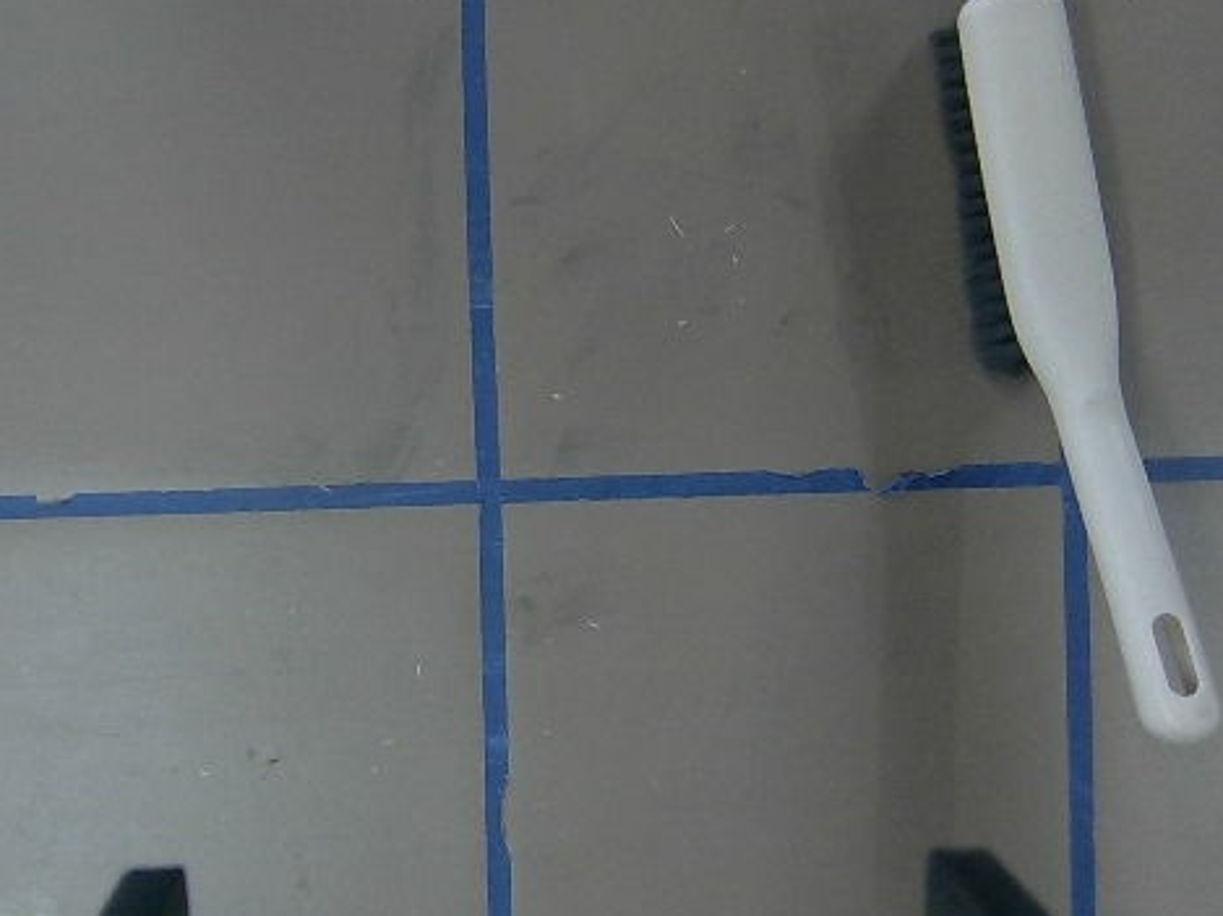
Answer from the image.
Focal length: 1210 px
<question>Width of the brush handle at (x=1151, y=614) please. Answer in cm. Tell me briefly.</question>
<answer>The span of the brush handle at (x=1151, y=614) from edge to edge is 2.4 centimetres.</answer>
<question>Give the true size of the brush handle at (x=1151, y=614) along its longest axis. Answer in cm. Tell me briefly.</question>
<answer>Measured end to end, the brush handle at (x=1151, y=614) is approximately 12.0 centimetres.</answer>
